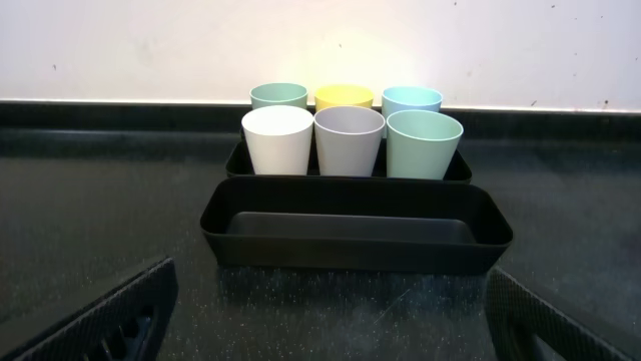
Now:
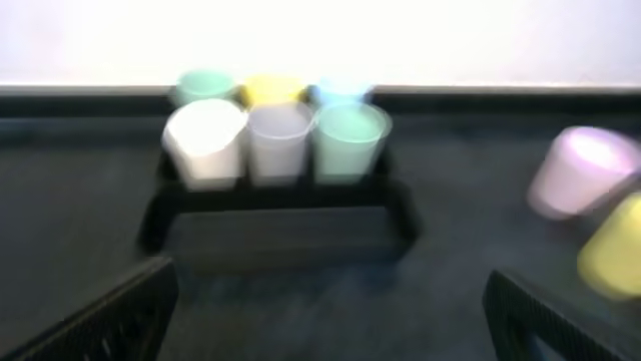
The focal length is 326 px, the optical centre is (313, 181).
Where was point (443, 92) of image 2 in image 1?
[521, 115]
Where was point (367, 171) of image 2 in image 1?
[439, 177]
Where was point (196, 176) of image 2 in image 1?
[264, 169]
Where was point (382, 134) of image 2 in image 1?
[459, 135]
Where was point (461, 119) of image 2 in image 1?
[543, 146]
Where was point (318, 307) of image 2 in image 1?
[387, 314]
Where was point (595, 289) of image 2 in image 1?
out of view
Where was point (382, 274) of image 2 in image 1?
[462, 287]
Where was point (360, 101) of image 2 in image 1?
[431, 110]
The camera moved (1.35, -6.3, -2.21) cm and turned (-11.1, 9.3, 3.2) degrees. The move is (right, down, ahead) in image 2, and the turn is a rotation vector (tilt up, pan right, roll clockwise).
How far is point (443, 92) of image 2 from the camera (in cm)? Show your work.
Same point in image 1: (521, 115)
Lens distortion: small
Corrected for the turn = (521, 115) rotated by (11.1, -9.3, -3.2) degrees = (457, 44)
Shift in y = 44 - 92 = -48 px
Pixels from centre = 44 - 181 = -137 px
Depth = (focal length * move down - pixels from centre * move ahead) / shift = (326 * (-6.3) - (-137) * (-2.21)) / (-48) = (-2053.8 - 302.77) / (-48) = -2356.57 / (-48) = 49.1 cm
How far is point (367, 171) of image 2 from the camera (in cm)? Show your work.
Same point in image 1: (439, 177)
Lens distortion: small
Corrected for the turn = (439, 177) rotated by (11.1, -9.3, -3.2) degrees = (381, 109)
Shift in y = 109 - 171 = -62 px
Pixels from centre = 109 - 181 = -72 px
Depth = (focal length * move down - pixels from centre * move ahead) / shift = (326 * (-6.3) - (-72) * (-2.21)) / (-62) = (-2053.8 - 159.12) / (-62) = -2212.92 / (-62) = 35.7 cm
